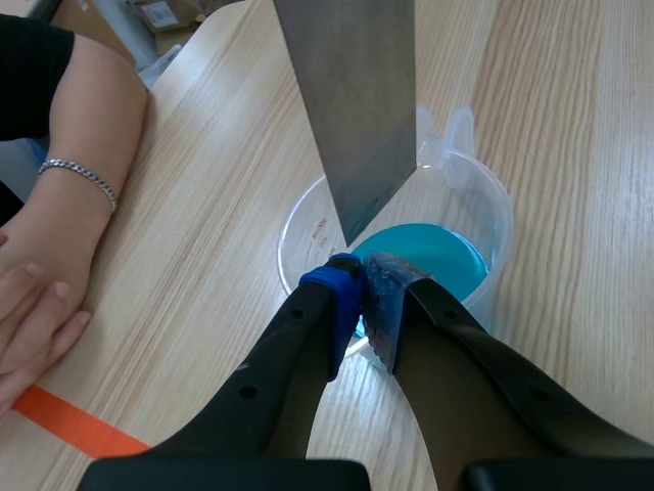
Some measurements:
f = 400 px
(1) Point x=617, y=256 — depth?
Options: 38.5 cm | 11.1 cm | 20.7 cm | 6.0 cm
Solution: 20.7 cm
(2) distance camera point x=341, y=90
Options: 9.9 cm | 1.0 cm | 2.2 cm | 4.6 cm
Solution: 9.9 cm
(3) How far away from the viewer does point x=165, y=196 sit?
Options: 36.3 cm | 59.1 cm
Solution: 36.3 cm
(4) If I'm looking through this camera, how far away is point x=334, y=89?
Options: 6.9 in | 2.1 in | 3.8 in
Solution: 3.8 in
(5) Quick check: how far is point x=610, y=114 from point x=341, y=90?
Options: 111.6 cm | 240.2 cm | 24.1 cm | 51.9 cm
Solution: 24.1 cm
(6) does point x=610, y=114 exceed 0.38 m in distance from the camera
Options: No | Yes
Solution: No
